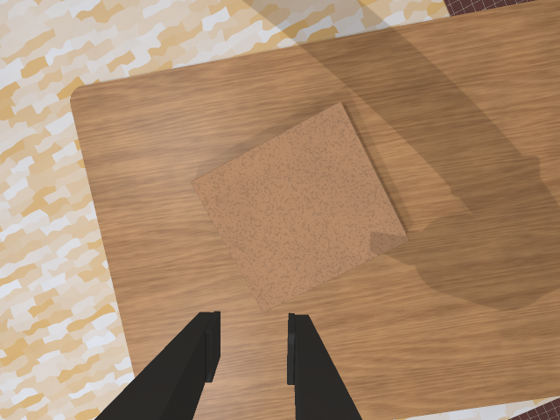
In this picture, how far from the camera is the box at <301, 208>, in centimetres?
41.2cm.
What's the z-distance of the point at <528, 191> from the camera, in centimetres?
42.4cm.
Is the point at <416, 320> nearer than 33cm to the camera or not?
No.
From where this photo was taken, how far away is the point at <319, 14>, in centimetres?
40.7cm.
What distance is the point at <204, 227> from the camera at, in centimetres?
43.7cm.
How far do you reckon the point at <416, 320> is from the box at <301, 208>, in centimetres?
19.2cm.
